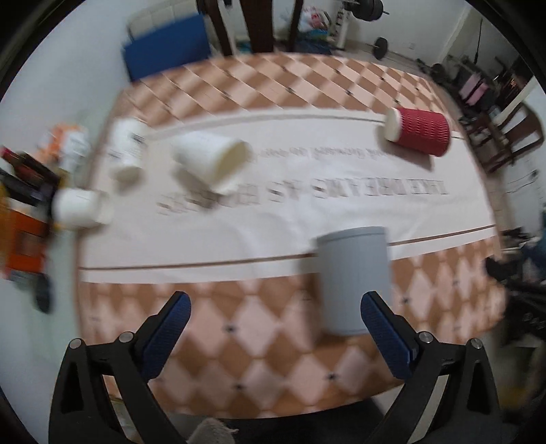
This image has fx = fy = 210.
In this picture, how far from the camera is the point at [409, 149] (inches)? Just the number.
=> 11.8
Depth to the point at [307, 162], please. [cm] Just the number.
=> 28.8
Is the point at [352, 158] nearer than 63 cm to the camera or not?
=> Yes.
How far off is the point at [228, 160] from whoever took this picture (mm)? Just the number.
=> 239
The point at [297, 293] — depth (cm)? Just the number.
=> 24.5
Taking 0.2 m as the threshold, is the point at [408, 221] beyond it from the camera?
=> Yes.
